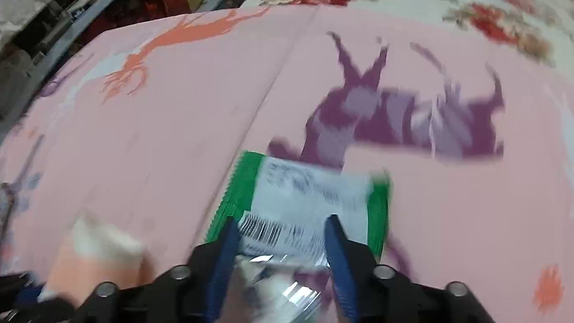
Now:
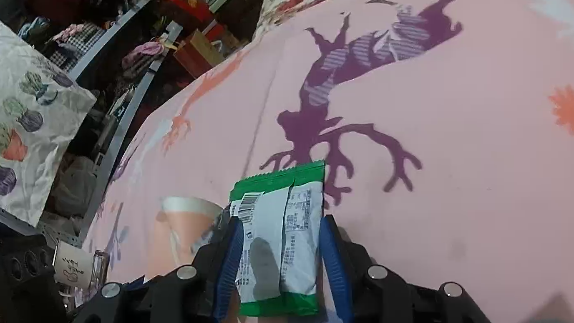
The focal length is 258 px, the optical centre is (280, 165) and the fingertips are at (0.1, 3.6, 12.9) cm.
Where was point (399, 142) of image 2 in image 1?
[409, 258]
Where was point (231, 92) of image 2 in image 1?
[211, 63]
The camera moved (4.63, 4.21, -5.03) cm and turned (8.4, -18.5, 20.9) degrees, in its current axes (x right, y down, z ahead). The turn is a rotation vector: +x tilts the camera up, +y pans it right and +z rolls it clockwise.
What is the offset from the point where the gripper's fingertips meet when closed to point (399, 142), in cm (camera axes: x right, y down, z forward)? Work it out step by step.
Match in image 1: (409, 258)
Lens distortion: too large to triangulate
Depth by eye ≈ 12.6 cm
Right of the camera ≈ 6.2 cm
Down from the camera ≈ -1.2 cm
Offset = (right, down, depth) − fingertips = (6.2, -1.2, 12.6) − (0.1, 3.6, 12.9) = (6.1, -4.8, -0.3) cm
Would the fingertips close on that exact spot? no
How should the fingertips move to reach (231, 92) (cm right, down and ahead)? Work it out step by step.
Match in image 1: (211, 63)
Lens distortion: too large to triangulate
Depth by eye ≈ 30.9 cm
Right of the camera ≈ -6.2 cm
Down from the camera ≈ -9.0 cm
Offset = (right, down, depth) − fingertips = (-6.2, -9.0, 30.9) − (0.1, 3.6, 12.9) = (-6.3, -12.6, 18.0) cm
Would the fingertips close on that exact spot? no
